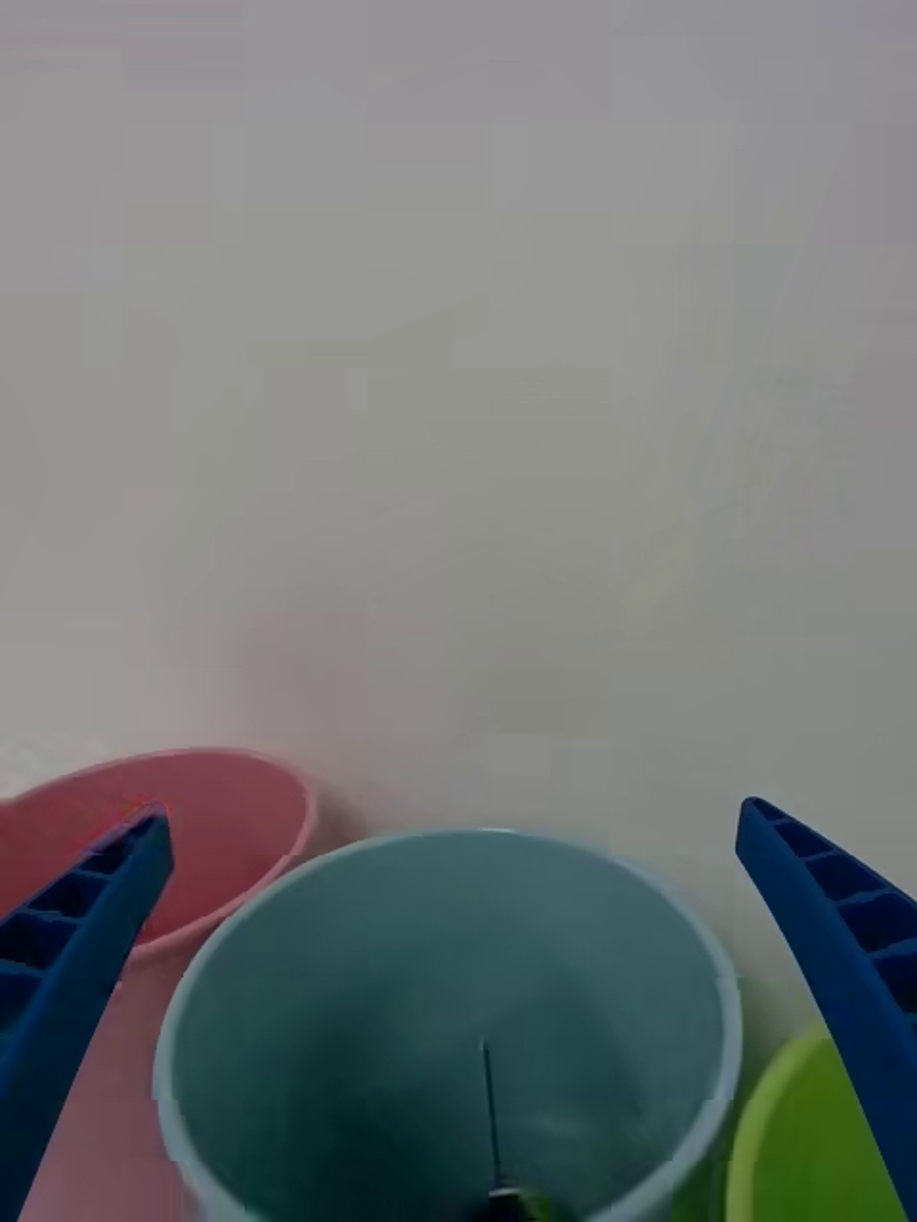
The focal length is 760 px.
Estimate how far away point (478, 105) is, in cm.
25.0
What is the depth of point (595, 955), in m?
0.28
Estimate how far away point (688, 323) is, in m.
0.23
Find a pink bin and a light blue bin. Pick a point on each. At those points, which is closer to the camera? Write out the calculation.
Pink bin: pixel (230, 829), depth: about 38.4 cm
Light blue bin: pixel (342, 1037), depth: about 28.1 cm
Compare the depths: 28.1 < 38.4
Answer: light blue bin
